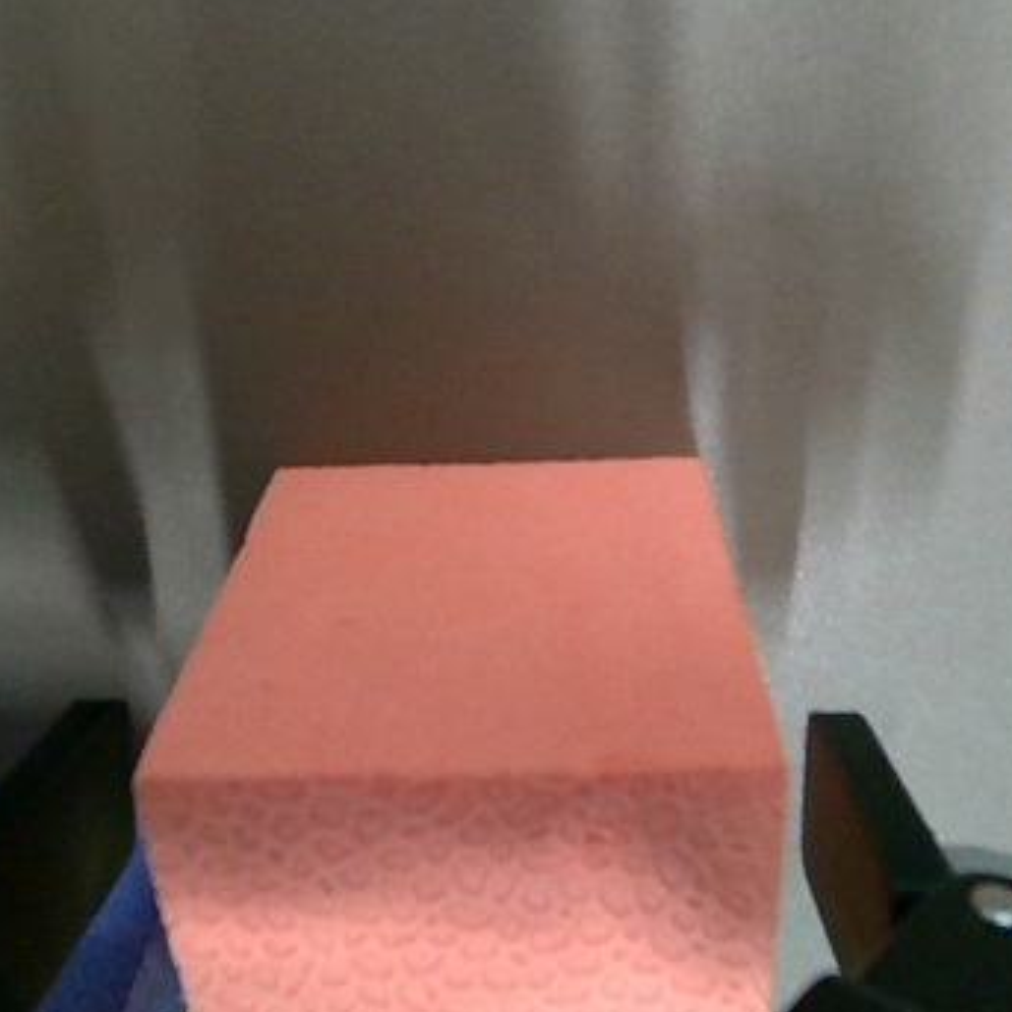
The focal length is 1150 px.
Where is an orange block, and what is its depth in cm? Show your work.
Location: (467, 756)
Edge pixels: (148, 744), (780, 744)
Size in pixels = 780 − 148 = 632 px
Actual size ≈ 5.8 cm
Depth = focal length × actual size ÷ size in pixels = 1150 × 5.8 ÷ 632 = 10.6 cm
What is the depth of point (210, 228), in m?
0.146
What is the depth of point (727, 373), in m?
0.152
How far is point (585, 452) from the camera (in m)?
0.157
